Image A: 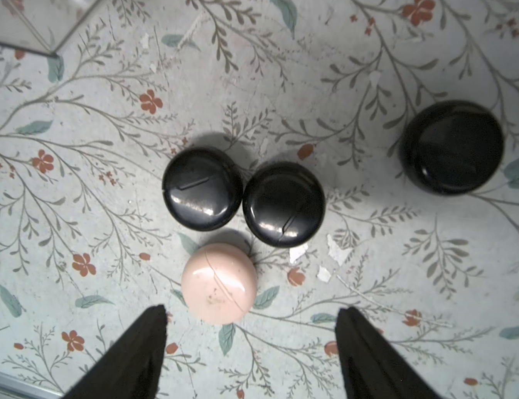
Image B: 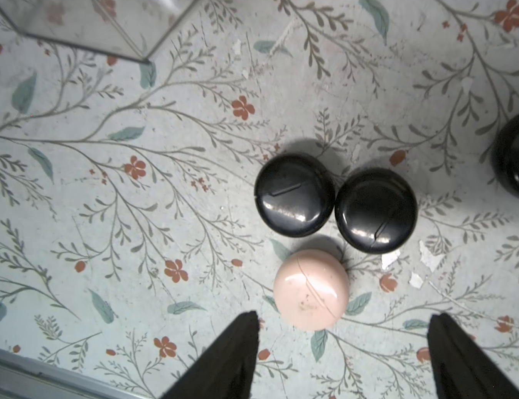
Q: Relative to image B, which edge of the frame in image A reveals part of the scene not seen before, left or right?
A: right
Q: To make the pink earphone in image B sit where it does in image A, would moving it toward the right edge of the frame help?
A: no
